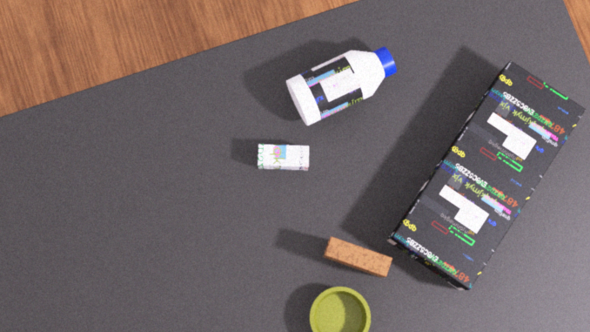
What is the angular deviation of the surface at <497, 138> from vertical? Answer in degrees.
90 degrees

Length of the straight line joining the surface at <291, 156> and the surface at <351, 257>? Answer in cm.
12 centimetres

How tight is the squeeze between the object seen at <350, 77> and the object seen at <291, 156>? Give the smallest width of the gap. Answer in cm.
2 centimetres

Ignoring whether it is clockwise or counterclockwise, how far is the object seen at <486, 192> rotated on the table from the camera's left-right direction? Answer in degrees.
55 degrees

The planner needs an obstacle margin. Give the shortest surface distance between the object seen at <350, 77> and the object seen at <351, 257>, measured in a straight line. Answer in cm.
12 centimetres

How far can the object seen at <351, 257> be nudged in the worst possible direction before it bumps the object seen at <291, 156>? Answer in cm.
8 centimetres

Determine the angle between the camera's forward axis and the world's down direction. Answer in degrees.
8 degrees

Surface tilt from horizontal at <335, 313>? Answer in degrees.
0 degrees

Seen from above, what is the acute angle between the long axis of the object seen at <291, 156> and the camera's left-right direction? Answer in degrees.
2 degrees

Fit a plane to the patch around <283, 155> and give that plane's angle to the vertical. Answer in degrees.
90 degrees

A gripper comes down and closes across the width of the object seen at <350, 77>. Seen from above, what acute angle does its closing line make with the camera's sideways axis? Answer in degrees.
64 degrees

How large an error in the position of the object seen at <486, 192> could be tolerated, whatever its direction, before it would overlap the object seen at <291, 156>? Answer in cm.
11 centimetres

